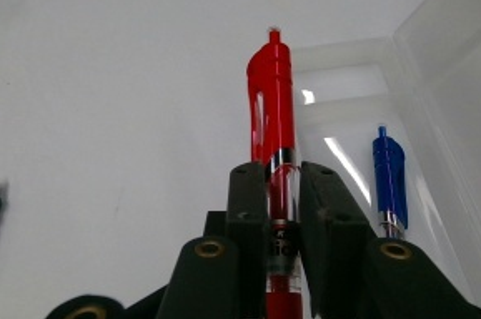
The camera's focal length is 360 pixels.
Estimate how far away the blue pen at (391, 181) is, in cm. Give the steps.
Physical size ≈ 1.5 cm
Opposite edges: (376, 182), (404, 181)
Size in pixels = √((404 - 376)² + (182 - 181)²) = 28 px
Distance from the camera = focal length × physical size / size in pixels = 360 × 1.5 / 28 = 19.3 cm
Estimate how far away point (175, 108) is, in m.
0.226
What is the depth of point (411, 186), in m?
0.194
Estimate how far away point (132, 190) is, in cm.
20.2
